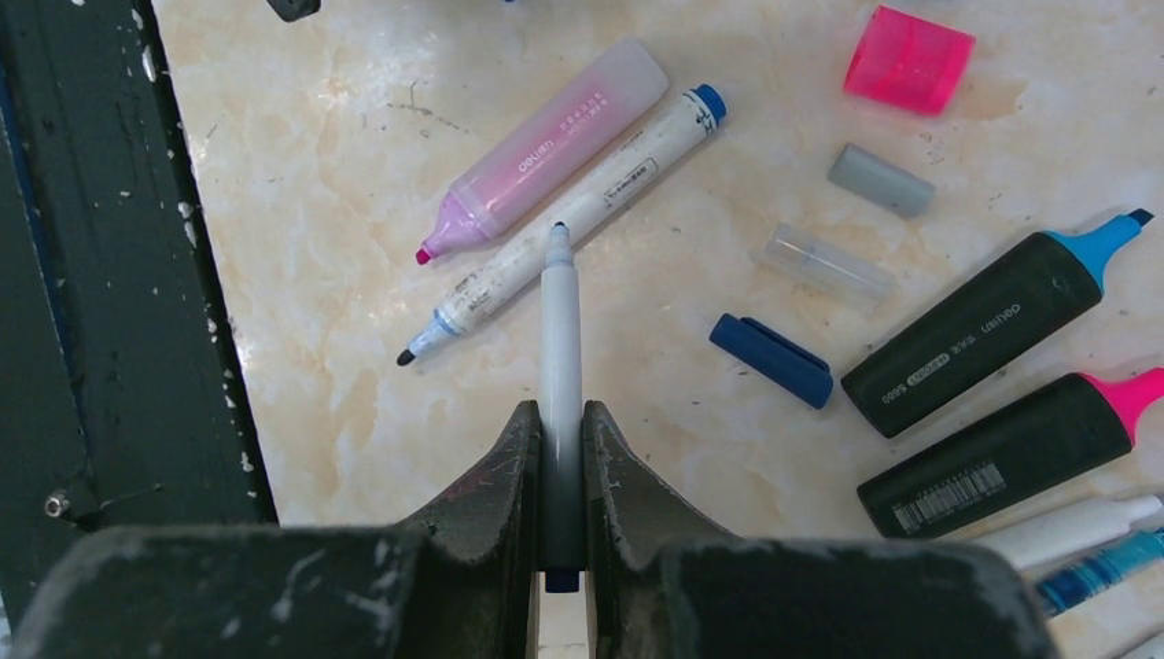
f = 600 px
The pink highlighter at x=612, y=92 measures 2 cm across.
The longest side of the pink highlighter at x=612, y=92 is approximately 10 cm.
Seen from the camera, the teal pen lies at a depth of 18 cm.
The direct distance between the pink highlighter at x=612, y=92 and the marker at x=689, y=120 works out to 3 cm.
